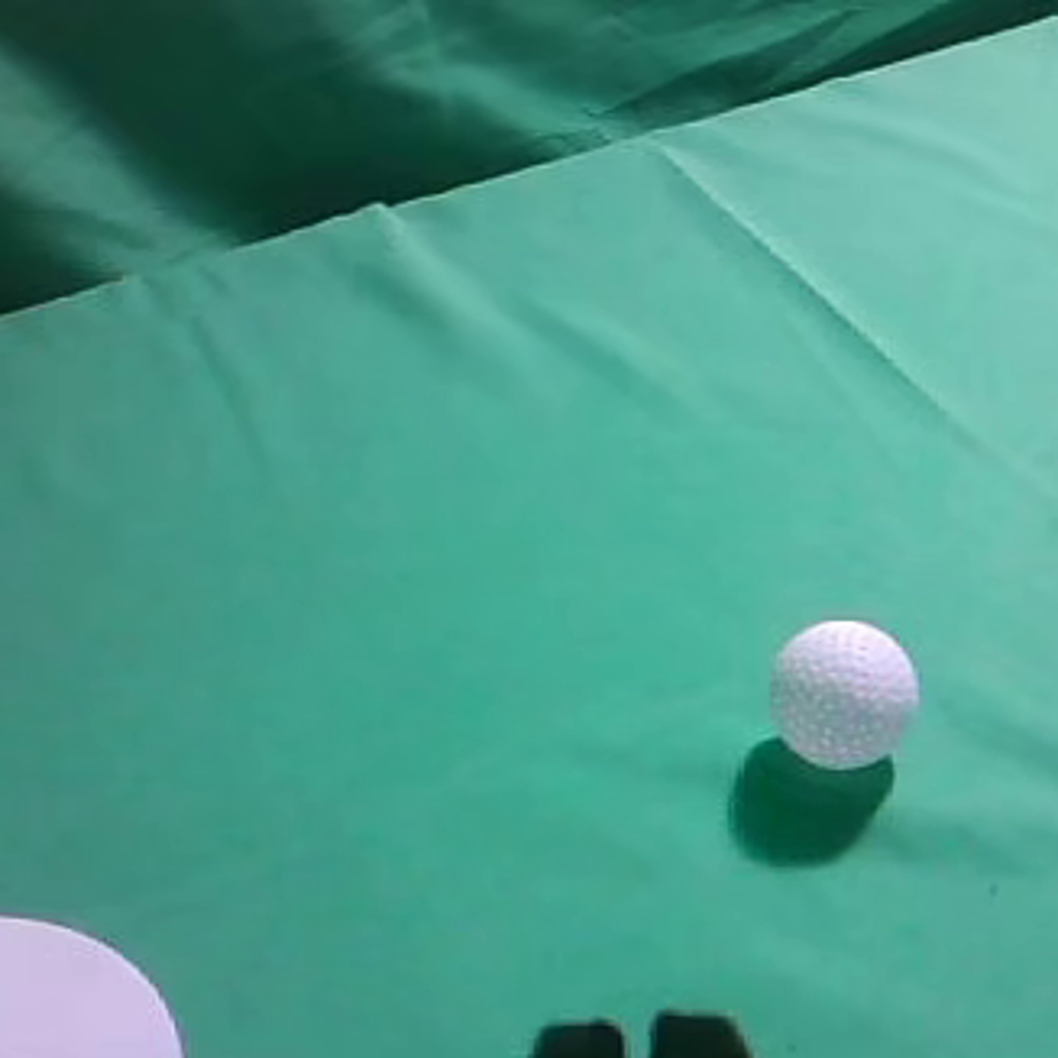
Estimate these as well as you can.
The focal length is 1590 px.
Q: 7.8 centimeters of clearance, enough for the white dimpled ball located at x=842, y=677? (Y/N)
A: Y
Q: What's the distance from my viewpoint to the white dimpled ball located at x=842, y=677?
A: Somewhere near 0.417 meters.
